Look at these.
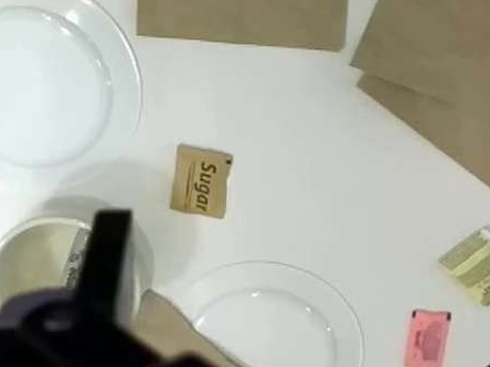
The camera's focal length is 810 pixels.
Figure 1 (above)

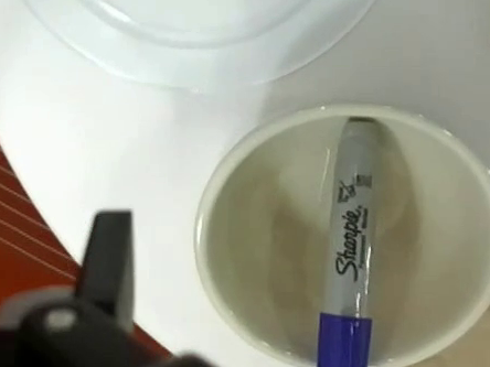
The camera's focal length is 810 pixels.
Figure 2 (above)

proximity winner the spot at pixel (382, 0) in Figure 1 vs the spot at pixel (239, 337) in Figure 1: the spot at pixel (382, 0) in Figure 1
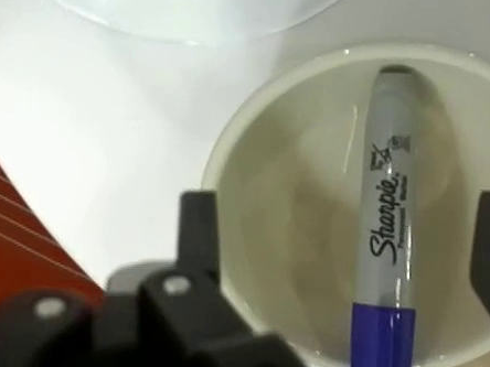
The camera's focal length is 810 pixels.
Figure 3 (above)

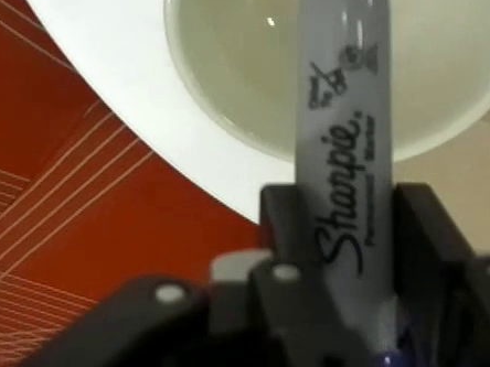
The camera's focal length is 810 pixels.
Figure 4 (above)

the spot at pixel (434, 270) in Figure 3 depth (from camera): 32.8 cm
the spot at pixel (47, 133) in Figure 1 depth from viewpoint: 68.1 cm
